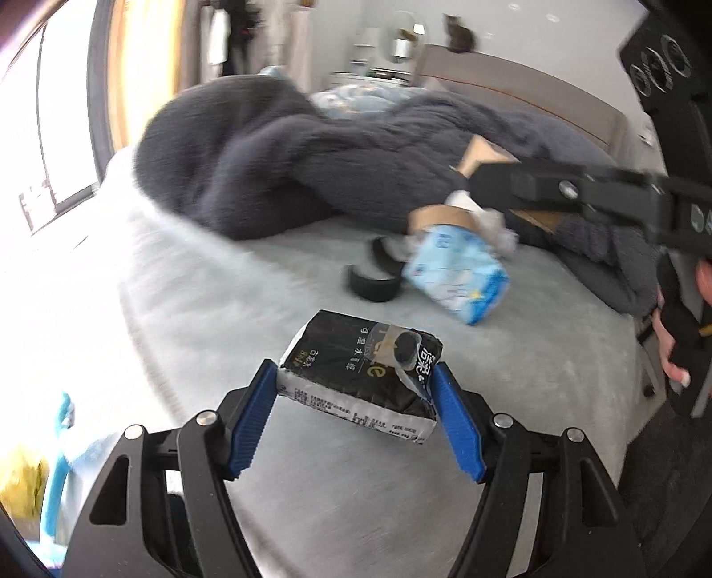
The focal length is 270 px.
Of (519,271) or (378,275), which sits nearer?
(378,275)

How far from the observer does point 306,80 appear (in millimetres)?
1513

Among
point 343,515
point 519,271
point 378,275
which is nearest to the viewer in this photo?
point 343,515

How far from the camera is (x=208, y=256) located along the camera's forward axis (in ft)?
0.761

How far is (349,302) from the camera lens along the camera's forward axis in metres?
0.210

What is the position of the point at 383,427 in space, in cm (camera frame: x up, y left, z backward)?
(-5.5, -1.2, -10.4)

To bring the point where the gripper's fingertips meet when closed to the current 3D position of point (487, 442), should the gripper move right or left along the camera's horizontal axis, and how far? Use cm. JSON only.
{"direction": "right", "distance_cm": 3.9}

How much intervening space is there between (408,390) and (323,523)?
0.268 feet

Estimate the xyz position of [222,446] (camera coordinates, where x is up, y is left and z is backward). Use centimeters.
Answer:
(-4.3, 3.7, -6.2)

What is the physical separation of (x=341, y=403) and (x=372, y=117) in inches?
24.73

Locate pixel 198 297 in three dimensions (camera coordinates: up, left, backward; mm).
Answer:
(-2, 125, -195)

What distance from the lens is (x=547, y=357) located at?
18.7 cm

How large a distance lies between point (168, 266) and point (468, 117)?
48.9 cm

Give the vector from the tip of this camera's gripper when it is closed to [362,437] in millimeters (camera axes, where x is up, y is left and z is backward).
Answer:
(-41, -5, -1)

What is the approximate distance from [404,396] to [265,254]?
0.198m

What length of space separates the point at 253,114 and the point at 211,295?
20.2 centimetres

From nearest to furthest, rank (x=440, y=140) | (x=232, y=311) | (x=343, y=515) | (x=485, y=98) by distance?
(x=343, y=515), (x=232, y=311), (x=440, y=140), (x=485, y=98)

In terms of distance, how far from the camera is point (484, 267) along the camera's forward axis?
19.6 centimetres

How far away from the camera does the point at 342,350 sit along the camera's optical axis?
0.396 feet

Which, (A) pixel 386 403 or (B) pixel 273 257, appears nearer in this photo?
(A) pixel 386 403

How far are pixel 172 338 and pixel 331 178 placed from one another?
0.194m

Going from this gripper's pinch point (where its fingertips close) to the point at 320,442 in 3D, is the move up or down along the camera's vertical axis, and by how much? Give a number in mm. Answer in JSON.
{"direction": "down", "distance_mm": 43}

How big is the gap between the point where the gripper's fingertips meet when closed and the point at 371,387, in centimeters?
2.6

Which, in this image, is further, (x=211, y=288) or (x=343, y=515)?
(x=211, y=288)

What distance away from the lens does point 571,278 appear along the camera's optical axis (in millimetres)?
298

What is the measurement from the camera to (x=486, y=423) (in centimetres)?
7.0

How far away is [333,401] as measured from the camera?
4.17 inches
